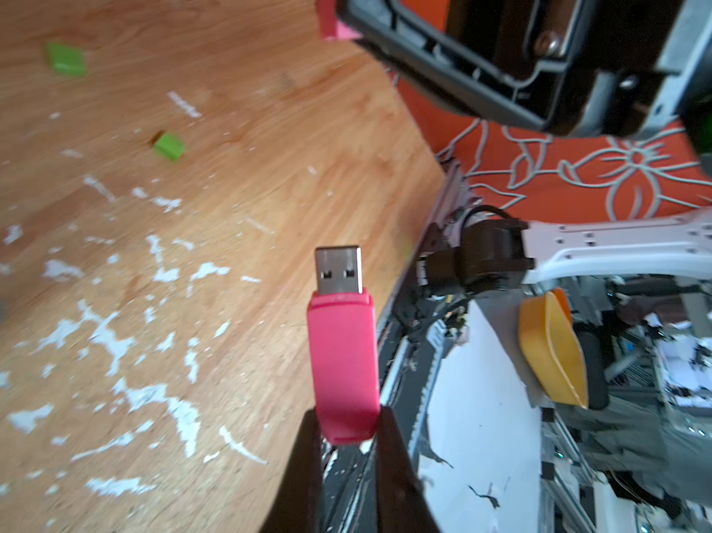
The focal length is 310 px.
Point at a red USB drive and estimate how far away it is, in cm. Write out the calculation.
Pixel: (342, 335)
Endpoints: (336, 247), (349, 443)
Span in pixels = √((349 − 336)² + (443 − 247)²) = 196 px
Physical span ≈ 5.2 cm
Depth = focal length × physical span / span in pixels = 310 × 5.2 / 196 = 8.2 cm
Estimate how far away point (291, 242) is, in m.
0.321
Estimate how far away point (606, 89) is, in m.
0.125
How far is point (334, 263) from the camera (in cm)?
8.3
